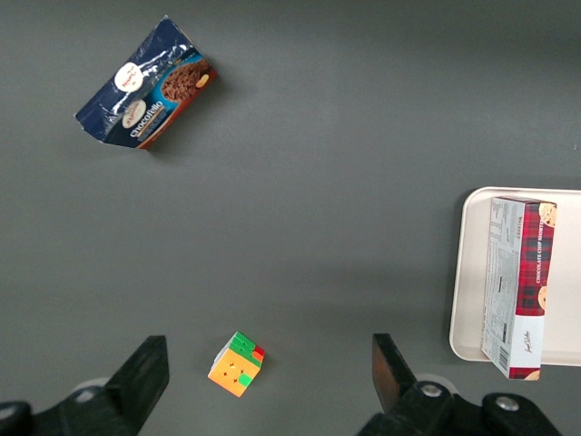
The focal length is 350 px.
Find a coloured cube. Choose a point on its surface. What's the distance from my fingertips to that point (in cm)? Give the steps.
Where the fingertips would meet: pixel (266, 335), depth ≈ 16.3 cm
Coloured cube: pixel (236, 364), depth ≈ 50.0 cm
Forward = object depth − fingertip depth = 50.0 − 16.3 = 33.7 cm
Right of the fingertips ≈ -6.9 cm
Down from the fingertips ≈ 15.0 cm
Straight-line distance = √(forward² + right² + down²) = √(33.7² + (-6.9)² + 15.0²) = 37.5 cm
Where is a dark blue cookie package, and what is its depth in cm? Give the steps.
Position in the image: (143, 95)
Opposite edges: (102, 141), (192, 44)
Span in pixels = √((192 − 102)² + (141 − 44)²) = 132 px
Actual span ≈ 15.3 cm
Distance from the camera = focal length × actual span ÷ span in pixels = 350 × 15.3 ÷ 132 = 40.6 cm
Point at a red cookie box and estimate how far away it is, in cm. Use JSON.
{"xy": [518, 286], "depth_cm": 44.6}
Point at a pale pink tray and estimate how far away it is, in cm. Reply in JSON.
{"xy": [468, 272], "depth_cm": 53.1}
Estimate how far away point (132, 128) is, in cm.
43.7
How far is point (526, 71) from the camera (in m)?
0.490
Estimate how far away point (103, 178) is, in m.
0.523
